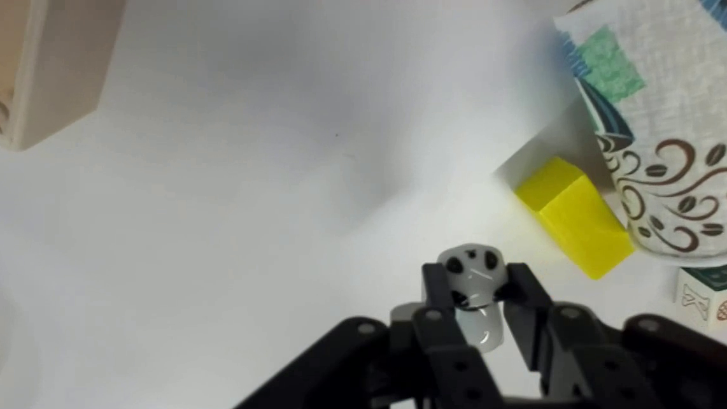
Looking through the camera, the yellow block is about 0.22 meters away.
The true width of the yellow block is 0.03 meters.
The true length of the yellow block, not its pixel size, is 0.06 meters.
